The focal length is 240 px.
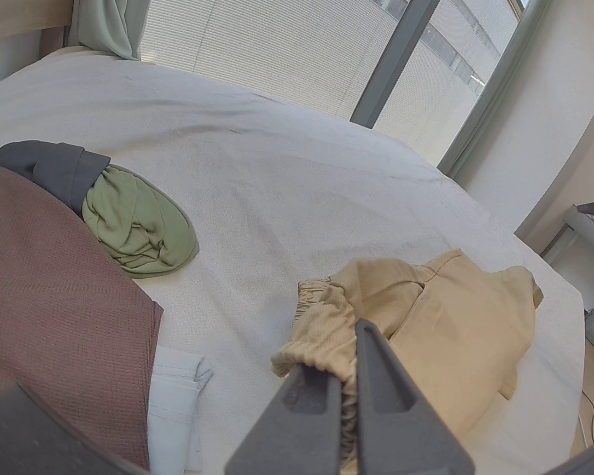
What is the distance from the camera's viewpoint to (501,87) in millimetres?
1208

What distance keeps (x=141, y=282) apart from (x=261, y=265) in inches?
4.96

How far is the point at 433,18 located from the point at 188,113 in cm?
154.2

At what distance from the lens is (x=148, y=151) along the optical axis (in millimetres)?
340

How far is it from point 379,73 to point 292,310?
1.503m

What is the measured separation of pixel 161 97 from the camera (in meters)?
0.509

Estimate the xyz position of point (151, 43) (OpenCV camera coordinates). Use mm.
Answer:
(-673, -785, 752)

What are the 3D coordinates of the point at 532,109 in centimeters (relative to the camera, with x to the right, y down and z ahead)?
(182.0, -94.6, 110.3)

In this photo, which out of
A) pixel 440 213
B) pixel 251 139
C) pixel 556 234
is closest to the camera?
pixel 251 139

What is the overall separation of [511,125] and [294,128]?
189.0 cm

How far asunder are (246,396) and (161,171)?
304 millimetres

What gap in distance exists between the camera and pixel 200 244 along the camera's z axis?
0.889 ft

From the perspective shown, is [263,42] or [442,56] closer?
[263,42]

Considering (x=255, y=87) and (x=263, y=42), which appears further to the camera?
(x=255, y=87)

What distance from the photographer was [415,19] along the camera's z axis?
0.900 meters

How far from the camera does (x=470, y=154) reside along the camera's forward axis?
1623 mm

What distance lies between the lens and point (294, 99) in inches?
47.60

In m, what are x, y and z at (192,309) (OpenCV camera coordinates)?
(-0.096, 0.067, 0.214)

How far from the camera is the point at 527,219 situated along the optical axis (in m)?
1.365

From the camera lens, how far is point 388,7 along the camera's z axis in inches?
35.64

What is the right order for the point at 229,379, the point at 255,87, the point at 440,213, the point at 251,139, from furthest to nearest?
the point at 255,87 > the point at 440,213 > the point at 251,139 > the point at 229,379

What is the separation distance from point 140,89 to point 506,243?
4.162 ft

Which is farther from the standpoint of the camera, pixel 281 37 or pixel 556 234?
pixel 556 234
